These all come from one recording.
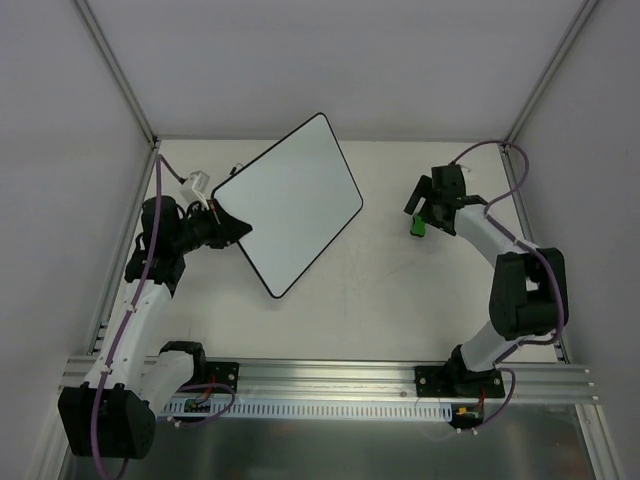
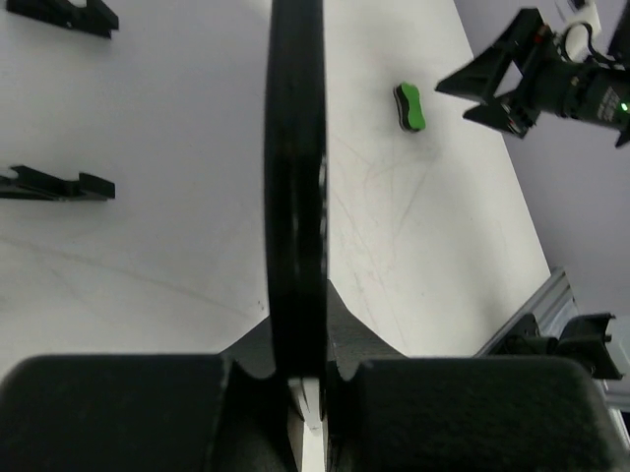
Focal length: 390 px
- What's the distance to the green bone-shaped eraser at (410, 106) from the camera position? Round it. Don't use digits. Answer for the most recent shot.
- Fifty-five centimetres
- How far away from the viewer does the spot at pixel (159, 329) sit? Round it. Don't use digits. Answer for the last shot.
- Thirty-one centimetres
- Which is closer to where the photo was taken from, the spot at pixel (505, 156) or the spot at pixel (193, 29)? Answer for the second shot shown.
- The spot at pixel (193, 29)
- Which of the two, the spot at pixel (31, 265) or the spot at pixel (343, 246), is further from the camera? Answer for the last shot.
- The spot at pixel (343, 246)
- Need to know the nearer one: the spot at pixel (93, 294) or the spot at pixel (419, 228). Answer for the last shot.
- The spot at pixel (93, 294)
